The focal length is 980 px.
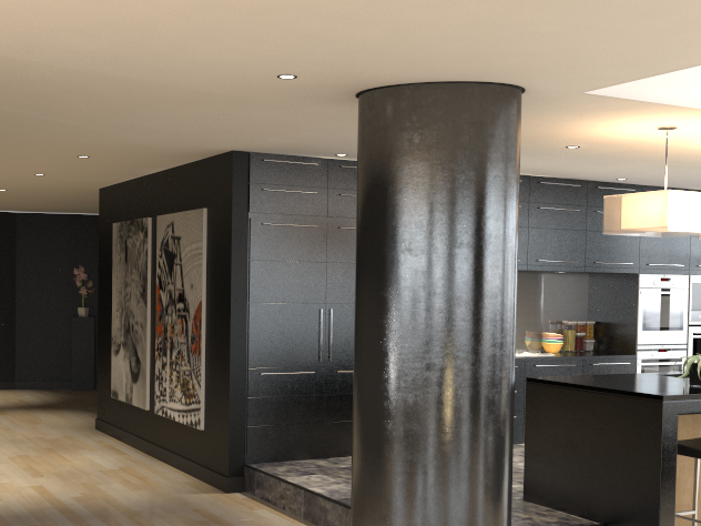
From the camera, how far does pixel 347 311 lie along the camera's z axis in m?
8.27

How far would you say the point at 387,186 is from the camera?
17.3ft

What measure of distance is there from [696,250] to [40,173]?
673 cm

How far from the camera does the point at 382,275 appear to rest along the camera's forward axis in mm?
5278

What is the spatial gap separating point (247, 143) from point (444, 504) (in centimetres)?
341

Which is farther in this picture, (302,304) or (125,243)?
(125,243)

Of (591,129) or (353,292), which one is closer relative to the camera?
(591,129)

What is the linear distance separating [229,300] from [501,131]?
10.7 ft

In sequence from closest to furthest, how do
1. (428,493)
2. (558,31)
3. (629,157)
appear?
(558,31), (428,493), (629,157)

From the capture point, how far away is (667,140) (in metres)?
6.58

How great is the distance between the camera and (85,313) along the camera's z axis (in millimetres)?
14830

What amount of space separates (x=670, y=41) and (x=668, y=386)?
268 centimetres

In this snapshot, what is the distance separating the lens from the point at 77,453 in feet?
30.6

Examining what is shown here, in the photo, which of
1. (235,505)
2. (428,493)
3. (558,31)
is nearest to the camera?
(558,31)

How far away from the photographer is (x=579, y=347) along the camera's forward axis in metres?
10.3

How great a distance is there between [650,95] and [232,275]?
11.4ft

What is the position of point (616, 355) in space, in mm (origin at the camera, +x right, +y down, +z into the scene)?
(2621, 924, 9842)

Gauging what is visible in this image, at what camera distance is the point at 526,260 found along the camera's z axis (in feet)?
30.4

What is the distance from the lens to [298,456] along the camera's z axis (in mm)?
8033

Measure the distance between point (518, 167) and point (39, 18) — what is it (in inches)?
102

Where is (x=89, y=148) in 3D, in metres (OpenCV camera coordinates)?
(-2.08, -0.91, 7.74)

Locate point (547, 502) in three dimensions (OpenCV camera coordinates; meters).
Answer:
(1.31, 1.59, 6.53)

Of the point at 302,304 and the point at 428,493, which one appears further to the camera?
the point at 302,304
